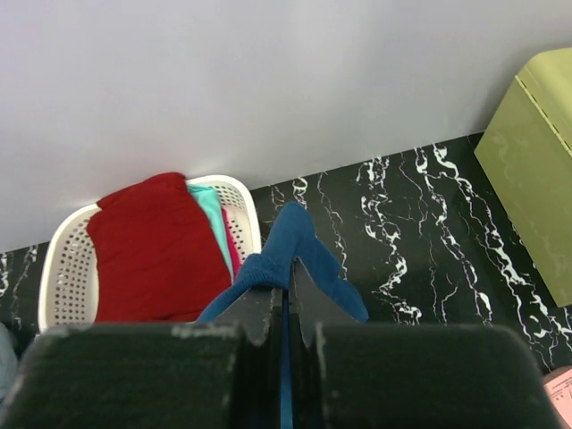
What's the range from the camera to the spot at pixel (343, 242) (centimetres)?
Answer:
58.2 centimetres
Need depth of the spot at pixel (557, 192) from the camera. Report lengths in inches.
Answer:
16.9 inches
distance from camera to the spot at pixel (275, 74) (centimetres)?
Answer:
42.8 centimetres
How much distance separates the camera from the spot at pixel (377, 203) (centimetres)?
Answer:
60.0 centimetres
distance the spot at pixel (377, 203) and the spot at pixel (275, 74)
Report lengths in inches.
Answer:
11.2 inches
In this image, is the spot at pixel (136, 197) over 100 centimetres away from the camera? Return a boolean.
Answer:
false
